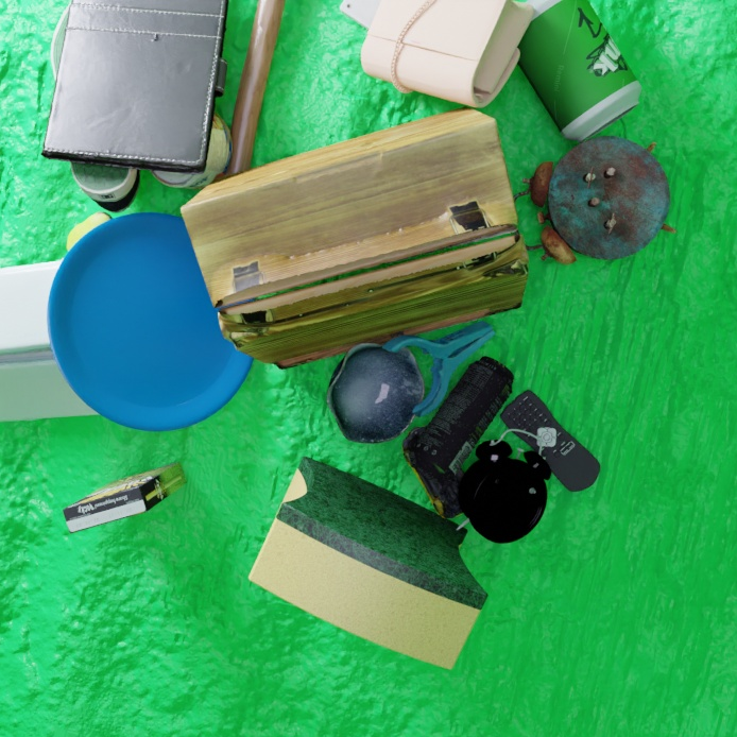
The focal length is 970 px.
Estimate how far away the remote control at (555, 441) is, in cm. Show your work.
Edges: (510, 401), (593, 484)
Real span across the view ≈ 12.5 cm
Span in the image = √((593 − 510)² + (484 − 401)²) = 117 px
Depth = focal length × real span / span in the image = 970 × 12.5 / 117 = 103.6 cm
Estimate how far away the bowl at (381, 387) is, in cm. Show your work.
Edges: (370, 343), (370, 444)
Real span across the view ≈ 10.5 cm
Span in the image = 444 − 343 = 101 px
Depth = focal length × real span / span in the image = 970 × 10.5 / 101 = 100.8 cm
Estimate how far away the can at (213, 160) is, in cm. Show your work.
Edges: (163, 184), (228, 126)
Real span across the view ≈ 9.1 cm
Span in the image = √((228 − 163)² + (184 − 126)²) = 87 px
Depth = focal length × real span / span in the image = 970 × 9.1 / 87 = 101.5 cm
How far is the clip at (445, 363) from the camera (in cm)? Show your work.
Edges: (488, 323), (414, 415)
Real span across the view ≈ 12.2 cm
Span in the image = √((488 − 414)² + (415 − 323)²) = 118 px
Depth = focal length × real span / span in the image = 970 × 12.2 / 118 = 100.3 cm
